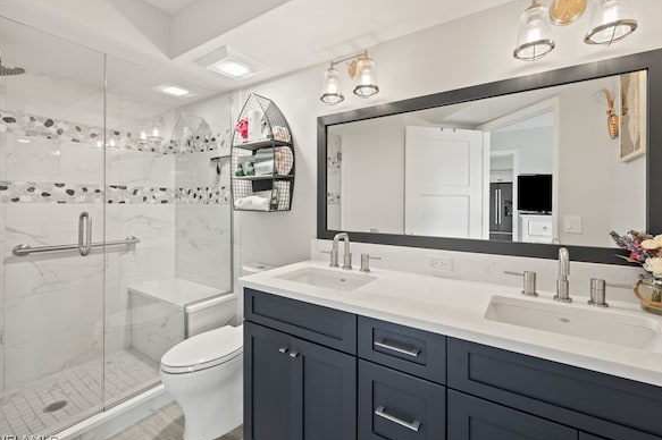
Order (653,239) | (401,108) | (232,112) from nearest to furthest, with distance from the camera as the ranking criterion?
(653,239)
(401,108)
(232,112)

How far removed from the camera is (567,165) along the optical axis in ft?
4.01

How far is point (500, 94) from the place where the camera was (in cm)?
136

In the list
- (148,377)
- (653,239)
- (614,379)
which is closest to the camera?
(614,379)

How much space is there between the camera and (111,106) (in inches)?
83.4

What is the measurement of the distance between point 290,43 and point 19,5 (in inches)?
50.9

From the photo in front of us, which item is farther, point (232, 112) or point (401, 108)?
point (232, 112)

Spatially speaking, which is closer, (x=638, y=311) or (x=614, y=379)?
(x=614, y=379)

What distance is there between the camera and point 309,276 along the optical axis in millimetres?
1812

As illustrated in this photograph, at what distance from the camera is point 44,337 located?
199 cm

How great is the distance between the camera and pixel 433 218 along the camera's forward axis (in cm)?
159

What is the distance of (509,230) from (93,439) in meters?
2.47

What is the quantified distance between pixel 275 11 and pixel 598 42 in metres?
1.42

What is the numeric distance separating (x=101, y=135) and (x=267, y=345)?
188 cm

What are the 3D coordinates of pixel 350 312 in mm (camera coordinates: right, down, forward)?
(79, 360, 1165)

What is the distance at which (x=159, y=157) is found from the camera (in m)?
2.44

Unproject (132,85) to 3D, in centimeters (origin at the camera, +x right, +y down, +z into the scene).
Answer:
(-142, -97, 217)

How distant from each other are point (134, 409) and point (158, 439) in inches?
11.3

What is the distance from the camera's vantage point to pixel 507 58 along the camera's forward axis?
1340 mm

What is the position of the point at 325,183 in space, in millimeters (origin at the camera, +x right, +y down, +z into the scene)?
(-32, -248, 1979)

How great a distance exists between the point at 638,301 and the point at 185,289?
9.05 feet

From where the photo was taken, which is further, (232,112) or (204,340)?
(232,112)

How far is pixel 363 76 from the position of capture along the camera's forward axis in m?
1.65
